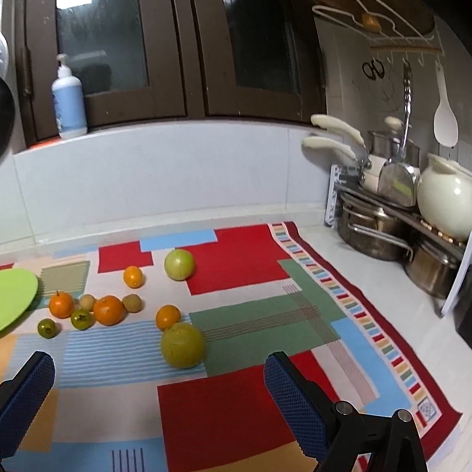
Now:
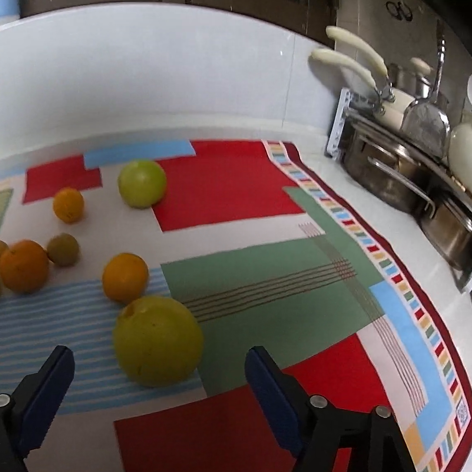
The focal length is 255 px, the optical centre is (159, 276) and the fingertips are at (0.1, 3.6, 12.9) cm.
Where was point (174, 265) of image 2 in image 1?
[197, 313]
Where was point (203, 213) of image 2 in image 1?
[218, 282]
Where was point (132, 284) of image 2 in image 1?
[172, 322]
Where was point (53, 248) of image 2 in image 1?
[126, 302]
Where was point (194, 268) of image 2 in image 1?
[208, 315]
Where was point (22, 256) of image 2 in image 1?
[109, 305]
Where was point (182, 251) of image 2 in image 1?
[203, 306]
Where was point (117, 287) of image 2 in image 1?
[163, 323]
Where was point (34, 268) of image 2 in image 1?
[115, 312]
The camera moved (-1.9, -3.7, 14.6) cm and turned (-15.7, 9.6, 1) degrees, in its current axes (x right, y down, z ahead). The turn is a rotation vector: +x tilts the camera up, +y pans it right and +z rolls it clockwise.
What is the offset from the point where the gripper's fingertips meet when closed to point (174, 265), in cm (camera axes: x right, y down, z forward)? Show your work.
Same point in image 1: (197, 313)
Lens distortion: small
Without the rotation = (197, 313) rotated by (15.7, -9.6, -1) degrees = (154, 242)
Disparity in y = 242 − 265 = -23 px
Pixels from centre = 242 − 276 = -34 px
Depth = (focal length × move down − pixels from centre × move ahead) ÷ disparity = (255 × (-3.7) − (-34) × 14.6) ÷ (-23) = (-943.5 − (-496.4)) ÷ (-23) = -447.1 ÷ (-23) = 19.4 cm
Right of the camera = (x − centre x) × depth ÷ focal length = (174 − 159) × 19.4 ÷ 255 = 1.1 cm
Down from the camera = (y − centre y) × depth ÷ focal length = (265 − 276) × 19.4 ÷ 255 = -0.8 cm
Offset = (right, down, depth) − fingertips = (1.1, -0.8, 19.4) − (0.1, 3.6, 12.9) = (1.0, -4.4, 6.5) cm
Is that point where the fingertips would close? no
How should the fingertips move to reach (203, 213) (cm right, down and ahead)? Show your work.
Same point in image 1: (218, 282)
Lens distortion: small
Without the rotation = (218, 282) rotated by (15.7, -9.6, -1) degrees = (175, 211)
Disparity in x = 175 − 203 = -28 px
Pixels from centre = 175 − 159 = 16 px
Depth = (focal length × move right − pixels from centre × move ahead) ÷ disparity = (255 × (-1.9) − 16 × 14.6) ÷ (-28) = (-484.5 − 233.6) ÷ (-28) = -718.1 ÷ (-28) = 25.6 cm
Right of the camera ≈ 4.5 cm
Down from the camera ≈ -6.5 cm
Offset = (right, down, depth) − fingertips = (4.5, -6.5, 25.6) − (0.1, 3.6, 12.9) = (4.4, -10.1, 12.7) cm
Is that point where the fingertips would close? no
